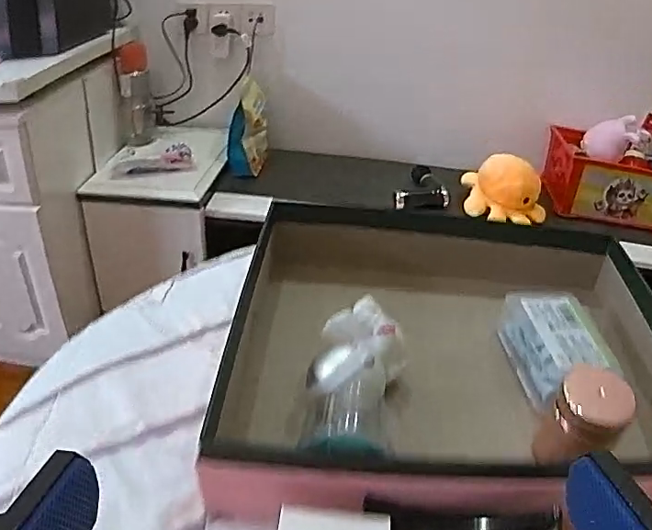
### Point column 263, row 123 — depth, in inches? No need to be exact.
52

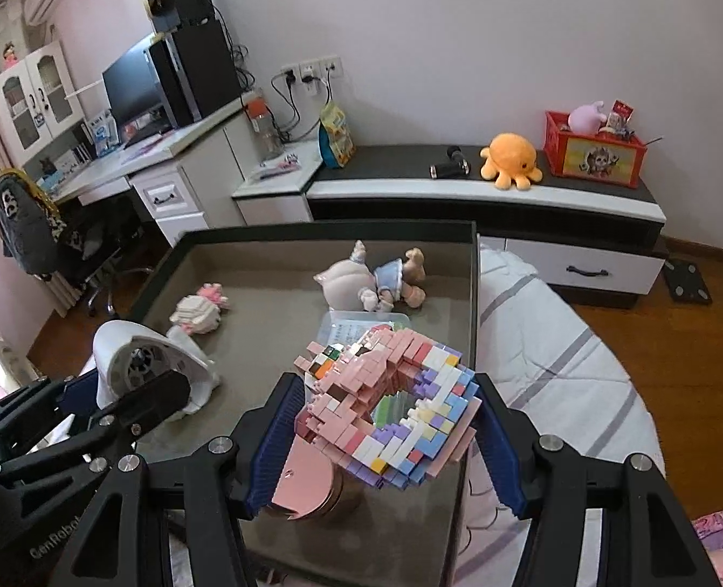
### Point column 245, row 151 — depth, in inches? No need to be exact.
45

